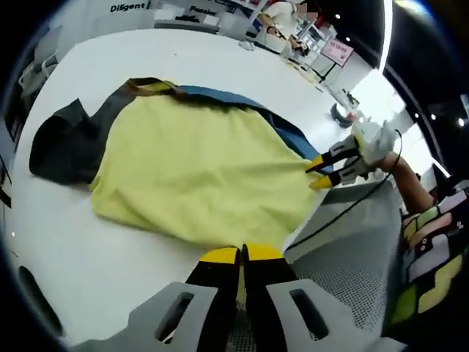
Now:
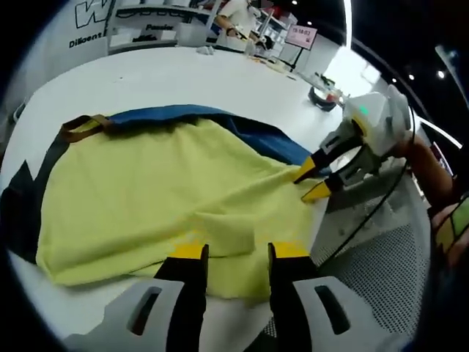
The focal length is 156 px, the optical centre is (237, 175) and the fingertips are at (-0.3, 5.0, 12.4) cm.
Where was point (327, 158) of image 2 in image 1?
[333, 159]
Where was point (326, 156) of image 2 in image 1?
[332, 157]
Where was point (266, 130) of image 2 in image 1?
[293, 129]
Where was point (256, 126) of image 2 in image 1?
[287, 125]
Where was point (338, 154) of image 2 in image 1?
[341, 158]
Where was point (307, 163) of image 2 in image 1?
[317, 159]
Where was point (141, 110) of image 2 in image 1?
[206, 89]
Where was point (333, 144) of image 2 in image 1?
[338, 149]
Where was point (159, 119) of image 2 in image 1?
[221, 101]
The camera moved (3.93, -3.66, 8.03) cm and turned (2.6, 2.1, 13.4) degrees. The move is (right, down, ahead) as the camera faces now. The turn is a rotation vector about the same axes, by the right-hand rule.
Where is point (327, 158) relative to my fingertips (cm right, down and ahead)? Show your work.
In image 1: (333, 159)
Lens distortion: too large to triangulate
Depth by eye ≈ 20.4 cm
Right of the camera ≈ 13.5 cm
Down from the camera ≈ -2.6 cm
Offset = (right, down, depth) − fingertips = (13.5, -2.6, 20.4) − (-0.3, 5.0, 12.4) = (13.8, -7.6, 8.0) cm
Between the fingers? no
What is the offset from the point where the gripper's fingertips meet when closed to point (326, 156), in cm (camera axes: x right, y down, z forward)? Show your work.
In image 1: (332, 157)
Lens distortion: too large to triangulate
Depth by eye ≈ 20.3 cm
Right of the camera ≈ 13.1 cm
Down from the camera ≈ -2.8 cm
Offset = (right, down, depth) − fingertips = (13.1, -2.8, 20.3) − (-0.3, 5.0, 12.4) = (13.4, -7.8, 7.9) cm
Between the fingers? no
